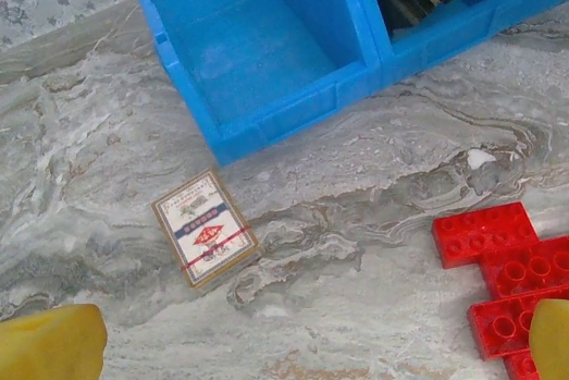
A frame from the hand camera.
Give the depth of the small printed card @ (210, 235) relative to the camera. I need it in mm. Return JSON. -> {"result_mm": 329}
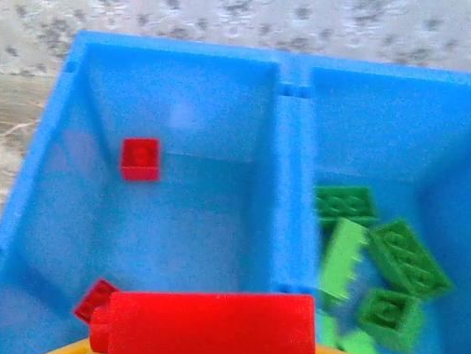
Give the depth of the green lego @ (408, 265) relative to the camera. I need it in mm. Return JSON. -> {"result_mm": 273}
